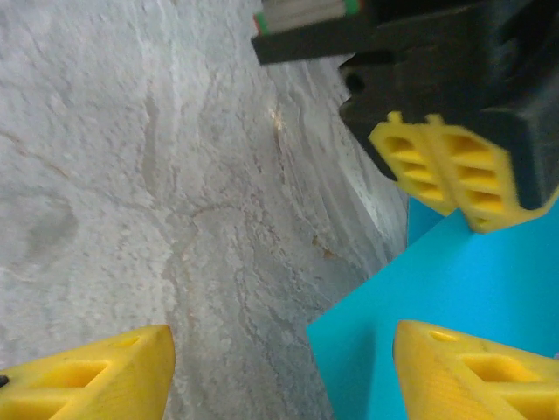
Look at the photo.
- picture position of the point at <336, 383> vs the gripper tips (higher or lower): lower
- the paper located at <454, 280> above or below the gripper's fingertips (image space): above
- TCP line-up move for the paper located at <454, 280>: right by 6 cm, up by 0 cm
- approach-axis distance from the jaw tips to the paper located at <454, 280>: 2 cm
